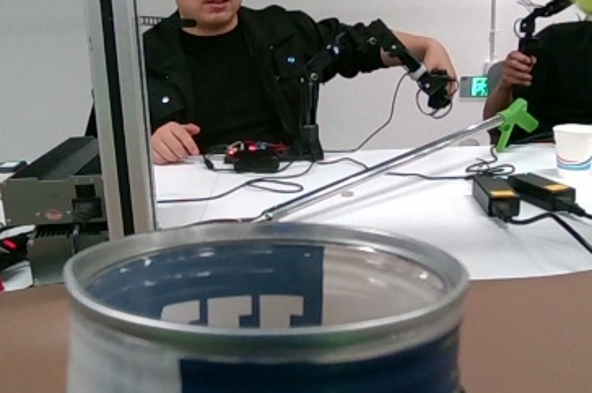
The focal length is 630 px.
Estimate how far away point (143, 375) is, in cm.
9.2
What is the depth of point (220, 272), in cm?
14.6
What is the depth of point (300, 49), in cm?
152.9
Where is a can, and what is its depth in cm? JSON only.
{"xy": [264, 380], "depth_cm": 8.9}
